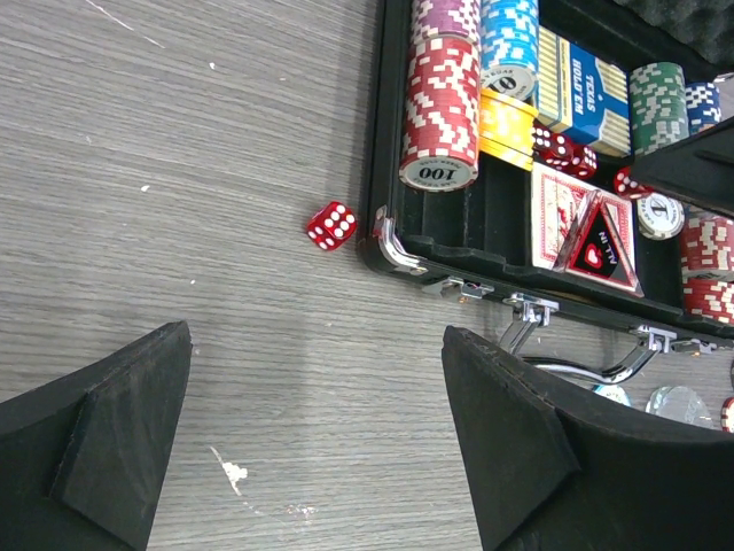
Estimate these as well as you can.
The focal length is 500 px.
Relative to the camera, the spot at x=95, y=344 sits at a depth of 18.7 centimetres.
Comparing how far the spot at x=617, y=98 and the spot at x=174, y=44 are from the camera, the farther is the spot at x=617, y=98.
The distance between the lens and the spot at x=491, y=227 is 29.3 centimetres.
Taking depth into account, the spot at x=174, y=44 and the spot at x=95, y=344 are 14.4 centimetres apart.
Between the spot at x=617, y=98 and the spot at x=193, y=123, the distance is 28.9 centimetres.
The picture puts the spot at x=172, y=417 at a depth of 12.9 centimetres.
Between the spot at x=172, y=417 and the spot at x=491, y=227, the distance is 21.6 centimetres.
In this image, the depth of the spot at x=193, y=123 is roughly 22.5 centimetres.
